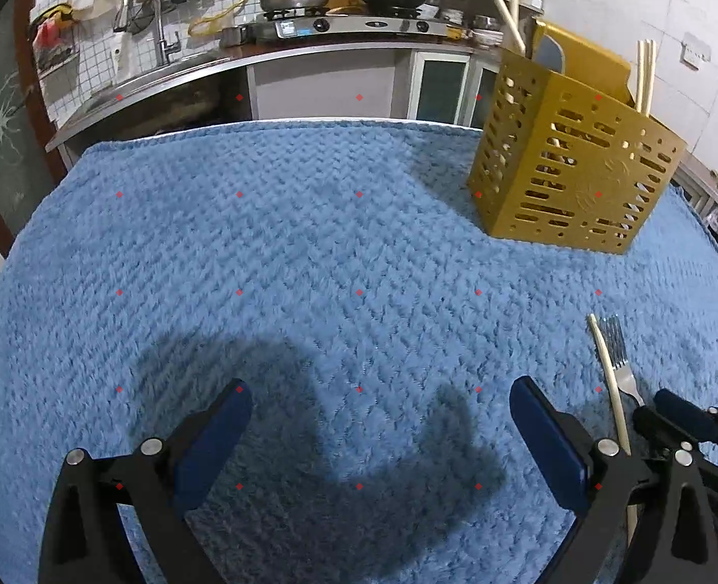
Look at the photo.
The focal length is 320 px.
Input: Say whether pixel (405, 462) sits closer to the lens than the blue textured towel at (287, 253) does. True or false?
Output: True
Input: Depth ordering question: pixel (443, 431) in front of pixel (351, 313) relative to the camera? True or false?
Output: True
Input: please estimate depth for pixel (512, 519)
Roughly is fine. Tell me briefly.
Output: The z-distance from the camera to pixel (512, 519) is 105 mm.
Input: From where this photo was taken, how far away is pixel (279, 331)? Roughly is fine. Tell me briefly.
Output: The estimated depth of pixel (279, 331) from the camera is 164 mm.
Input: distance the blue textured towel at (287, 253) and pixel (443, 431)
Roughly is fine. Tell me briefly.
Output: Going straight from the blue textured towel at (287, 253) to pixel (443, 431) covers 137 mm.
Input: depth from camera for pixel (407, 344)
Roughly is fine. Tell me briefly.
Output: Pixel (407, 344) lies at roughly 162 mm from the camera.
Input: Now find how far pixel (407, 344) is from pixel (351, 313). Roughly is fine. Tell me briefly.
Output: Between pixel (351, 313) and pixel (407, 344), the distance is 35 mm.
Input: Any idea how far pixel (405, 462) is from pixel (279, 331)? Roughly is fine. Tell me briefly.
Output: A straight line from pixel (405, 462) to pixel (279, 331) would be 92 mm long.
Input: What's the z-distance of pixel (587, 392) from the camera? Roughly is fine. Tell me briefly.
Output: Looking through the camera, pixel (587, 392) is about 143 mm away.
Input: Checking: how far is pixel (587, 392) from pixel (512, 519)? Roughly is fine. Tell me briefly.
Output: Taking depth into account, pixel (587, 392) and pixel (512, 519) are 87 mm apart.
